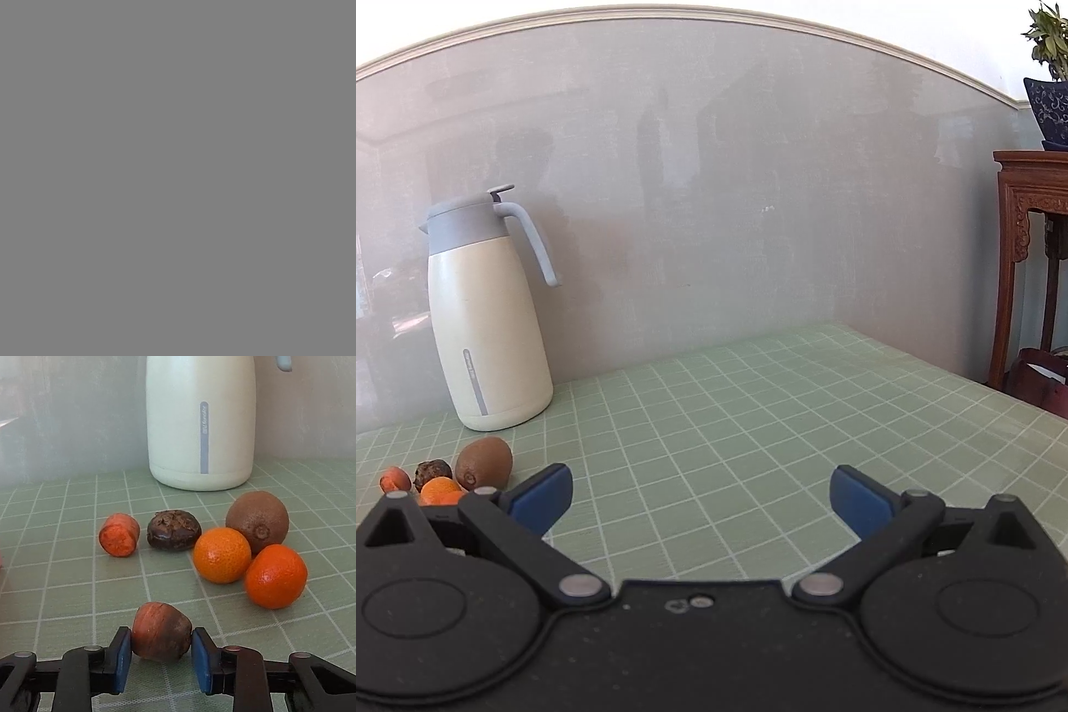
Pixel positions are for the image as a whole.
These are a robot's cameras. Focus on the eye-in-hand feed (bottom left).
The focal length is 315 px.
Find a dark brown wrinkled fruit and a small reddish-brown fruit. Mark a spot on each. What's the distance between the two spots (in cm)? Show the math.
Dark brown wrinkled fruit: at (174, 530), depth ≈ 24.6 cm
Small reddish-brown fruit: at (161, 637), depth ≈ 13.6 cm
Gap in the image plane ≈ 5.8 cm
Depth gap = 24.6 - 13.6 = 11.0 cm
Distance = √(gap in the image plane² + depth gap²) = √(5.8² + 11.0²) = 12.4 cm
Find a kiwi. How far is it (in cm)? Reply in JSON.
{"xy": [258, 520], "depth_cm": 22.2}
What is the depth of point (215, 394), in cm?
29.0
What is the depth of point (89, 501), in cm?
34.8
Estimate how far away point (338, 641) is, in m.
0.167
